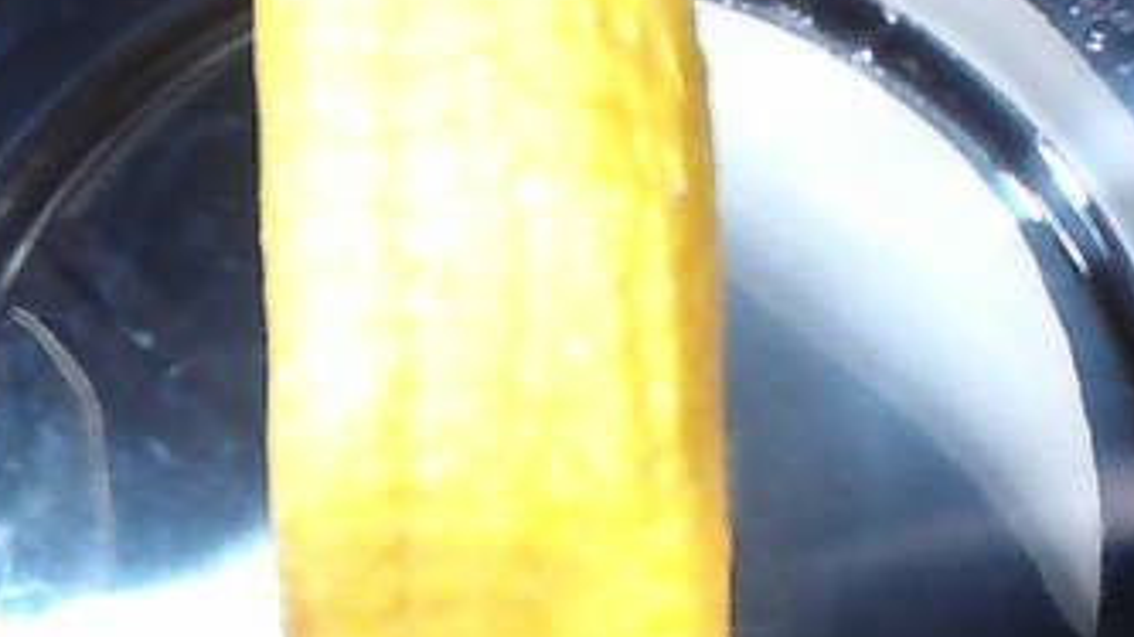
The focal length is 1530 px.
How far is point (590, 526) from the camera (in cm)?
10.6
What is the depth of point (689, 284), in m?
0.109
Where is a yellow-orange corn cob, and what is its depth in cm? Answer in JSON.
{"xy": [492, 403], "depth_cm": 10.5}
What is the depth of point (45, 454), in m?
0.180
